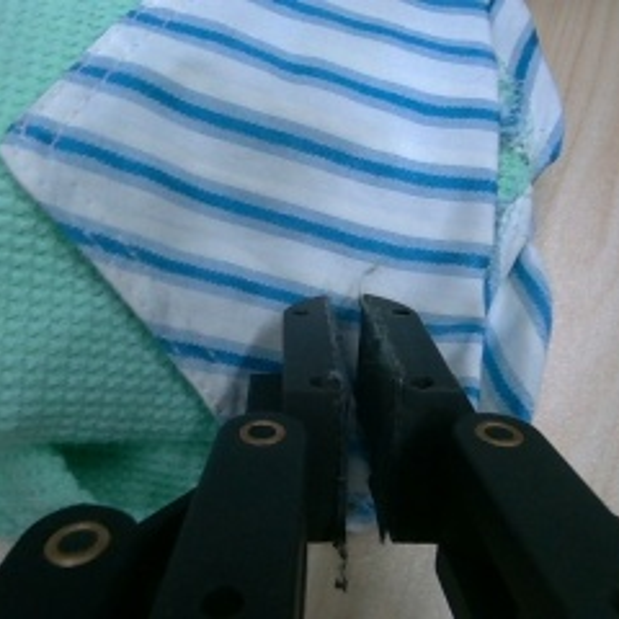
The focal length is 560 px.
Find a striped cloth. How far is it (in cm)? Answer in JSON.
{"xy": [272, 148], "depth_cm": 10.0}
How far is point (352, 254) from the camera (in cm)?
9.9
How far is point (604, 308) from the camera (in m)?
0.13
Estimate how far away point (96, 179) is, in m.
0.09
